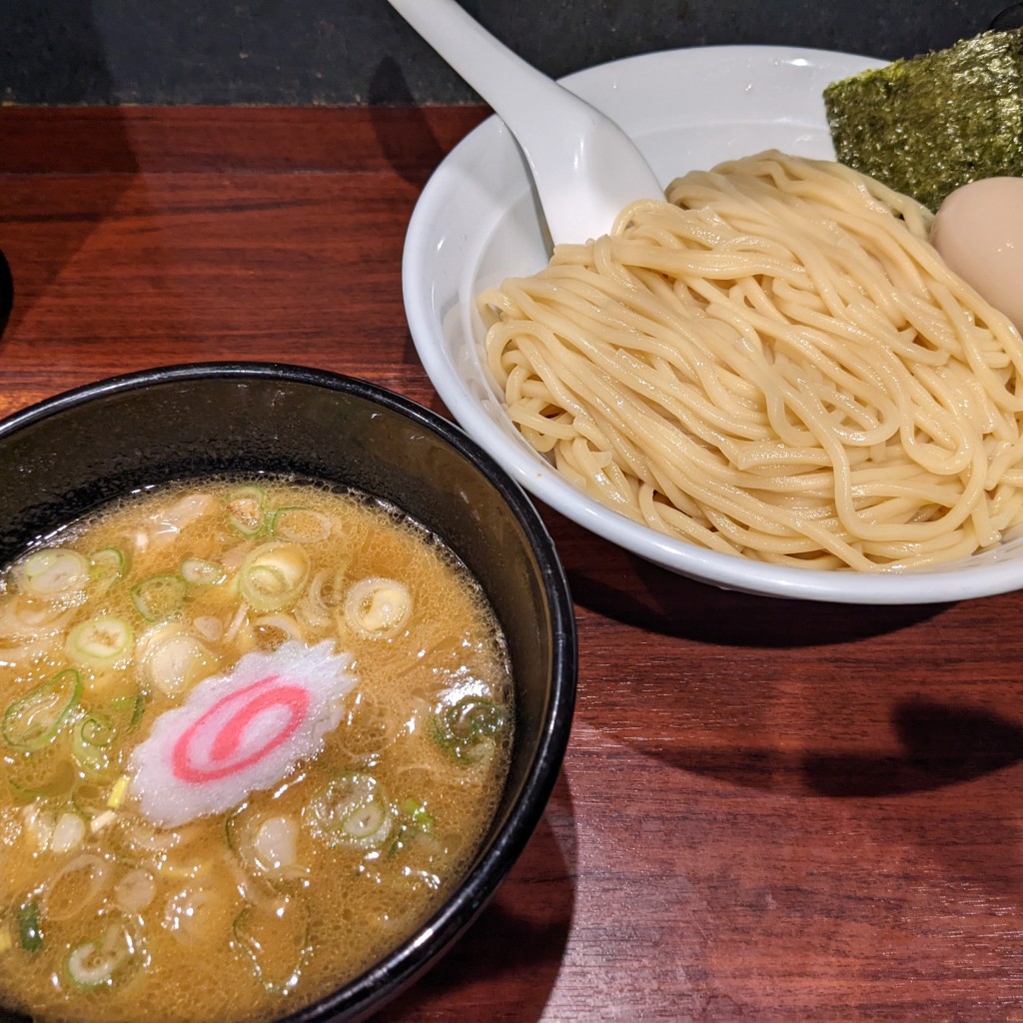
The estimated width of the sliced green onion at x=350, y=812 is 19 millimeters.
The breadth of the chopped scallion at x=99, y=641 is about 16 millimeters.
